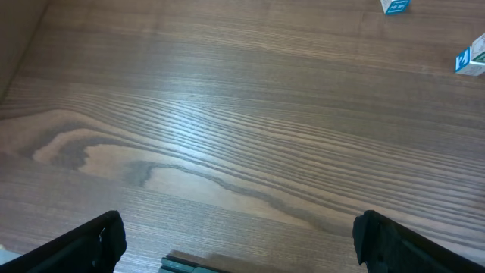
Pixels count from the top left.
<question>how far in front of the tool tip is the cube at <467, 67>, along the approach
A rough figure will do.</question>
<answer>0.30 metres.</answer>
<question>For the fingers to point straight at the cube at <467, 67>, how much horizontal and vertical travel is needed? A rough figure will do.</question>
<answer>0.33 metres to the right, then 0.01 metres up.</answer>
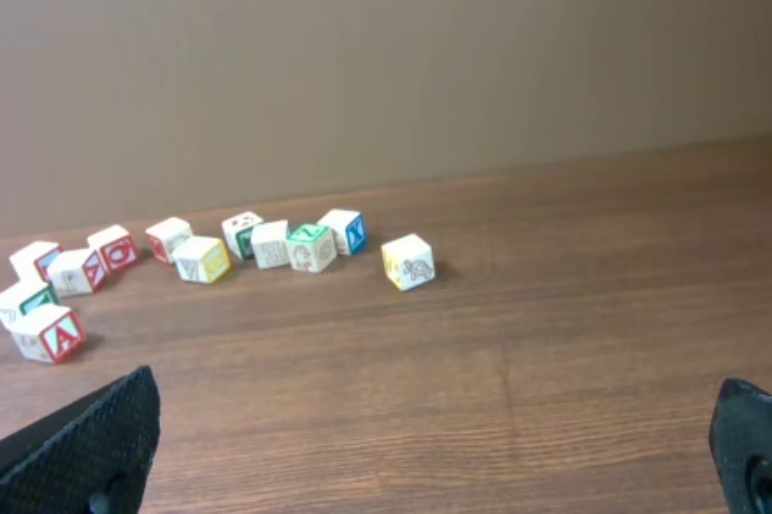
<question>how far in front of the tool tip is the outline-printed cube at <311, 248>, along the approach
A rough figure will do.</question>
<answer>0.35 metres.</answer>
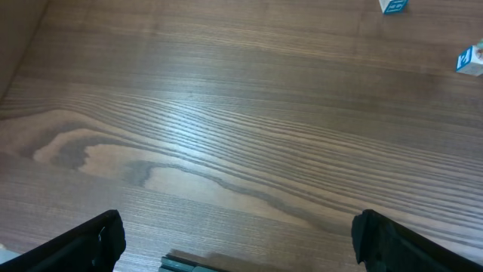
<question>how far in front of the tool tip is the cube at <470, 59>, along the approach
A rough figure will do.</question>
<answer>0.29 metres.</answer>
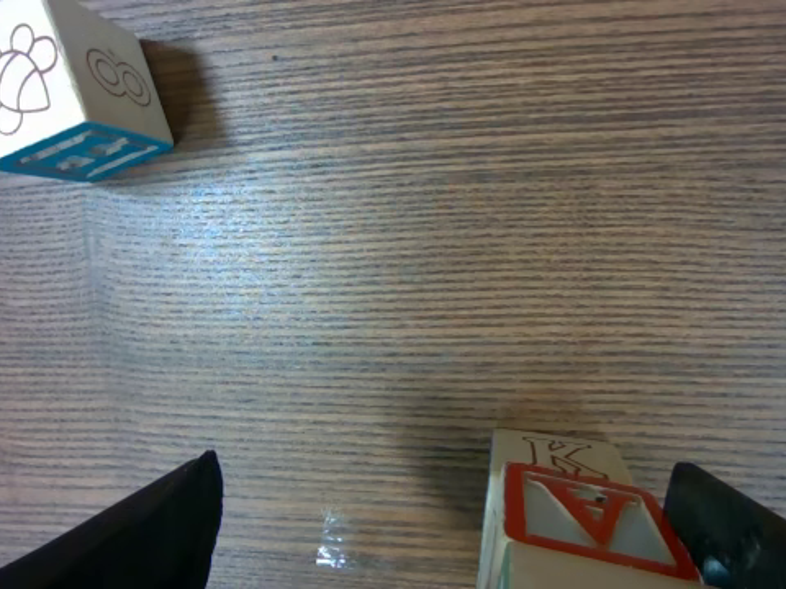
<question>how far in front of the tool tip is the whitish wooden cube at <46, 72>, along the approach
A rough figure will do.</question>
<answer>0.05 metres.</answer>
